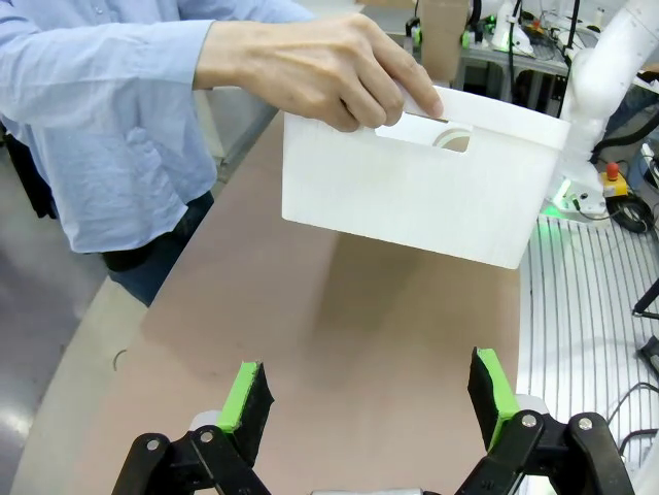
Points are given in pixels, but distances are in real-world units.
How much is the distance from point column 231, row 357 to point column 46, row 322? Use a full sentence.
Between point column 231, row 357 and point column 46, row 322, the distance is 179.7 centimeters.
What distance separates point column 76, row 292 from the camera? Use a full sentence.
The z-distance from the camera to point column 76, row 292 is 173.2 centimeters.
Point column 587, row 429 closer than point column 292, row 480? Reply YES or NO.
YES
How far from the camera would you say point column 607, row 77 is? Use a full sentence.
Seen from the camera, point column 607, row 77 lies at a depth of 53.9 centimeters.
camera to point column 46, row 322 distance pls
Use a full sentence.
The estimated depth of point column 46, row 322 from the camera is 161.2 centimeters.
How distant is point column 578, row 408 from point column 76, row 292? Reply in plain English.
Straight-line distance, point column 76, row 292 to point column 578, row 408: 221.3 centimeters.
Less than 90 centimeters from the camera: is that where point column 231, row 357 is? Reply YES or NO.
YES
I'd like to know the distance between point column 587, row 429 and point column 607, row 77. Use a full sentence.
The segment joining point column 587, row 429 and point column 607, row 77 has a length of 78.0 centimeters.
